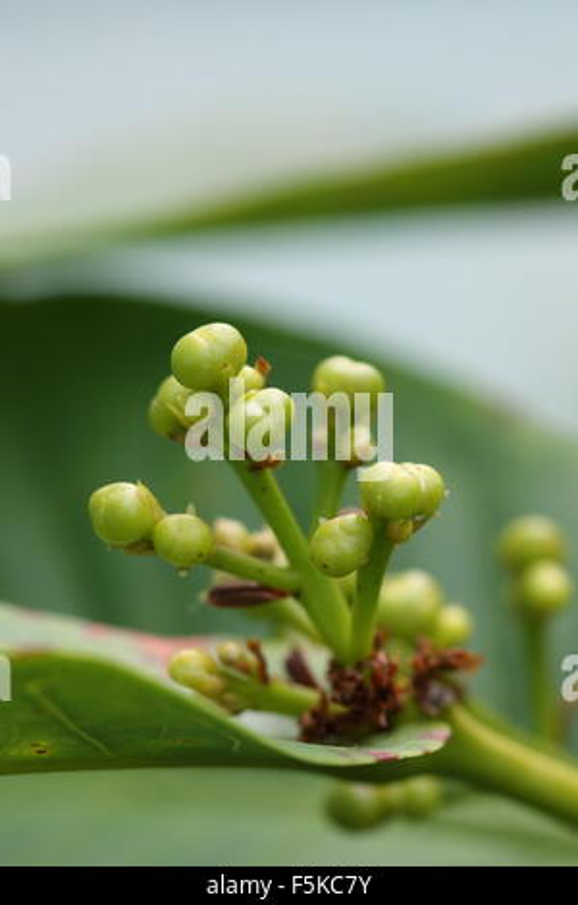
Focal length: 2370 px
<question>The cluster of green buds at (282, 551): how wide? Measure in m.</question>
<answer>0.022 meters</answer>
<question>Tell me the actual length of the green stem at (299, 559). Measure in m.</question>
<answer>0.015 meters</answer>
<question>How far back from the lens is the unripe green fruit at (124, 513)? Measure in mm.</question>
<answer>161 millimeters</answer>
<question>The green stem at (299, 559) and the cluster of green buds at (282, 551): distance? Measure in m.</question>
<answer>0.009 meters</answer>
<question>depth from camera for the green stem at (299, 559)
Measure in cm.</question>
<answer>16.4 centimeters</answer>
